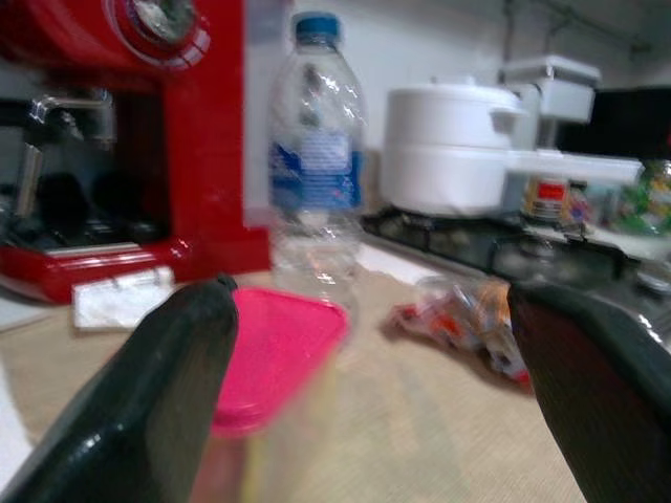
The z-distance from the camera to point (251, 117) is 16.1 inches.
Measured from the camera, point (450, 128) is 22.5 inches away.
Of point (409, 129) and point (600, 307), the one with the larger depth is point (409, 129).
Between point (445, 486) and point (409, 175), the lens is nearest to point (445, 486).
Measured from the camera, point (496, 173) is 23.3 inches away.
